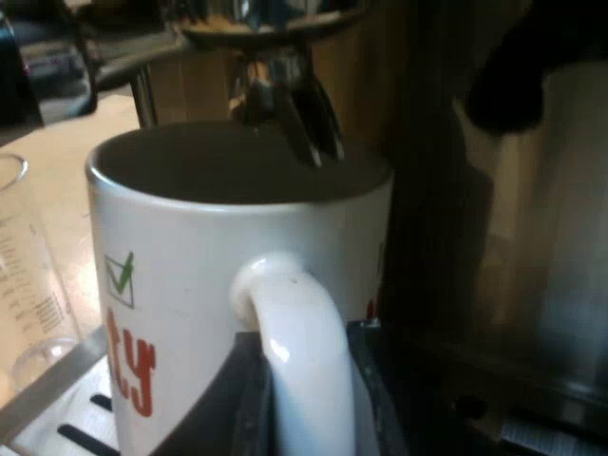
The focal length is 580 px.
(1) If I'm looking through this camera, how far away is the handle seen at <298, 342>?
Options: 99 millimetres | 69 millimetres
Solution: 99 millimetres
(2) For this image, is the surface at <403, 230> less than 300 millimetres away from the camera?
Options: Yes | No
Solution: Yes
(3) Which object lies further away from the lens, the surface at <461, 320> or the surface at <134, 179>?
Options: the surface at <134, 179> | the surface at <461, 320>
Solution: the surface at <461, 320>
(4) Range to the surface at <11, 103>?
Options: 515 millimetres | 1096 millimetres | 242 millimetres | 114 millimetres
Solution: 114 millimetres
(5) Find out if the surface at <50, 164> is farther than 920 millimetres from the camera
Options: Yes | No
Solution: No
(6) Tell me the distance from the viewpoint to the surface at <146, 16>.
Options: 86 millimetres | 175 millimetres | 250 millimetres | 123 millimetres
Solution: 123 millimetres
